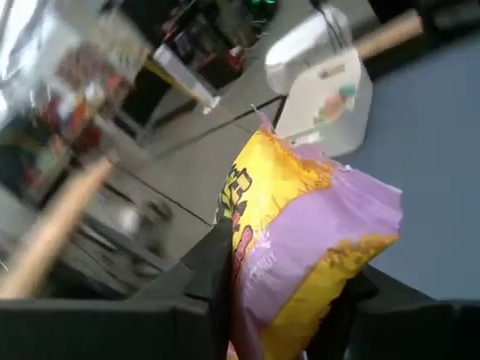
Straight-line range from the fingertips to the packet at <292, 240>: 1.6 inches.
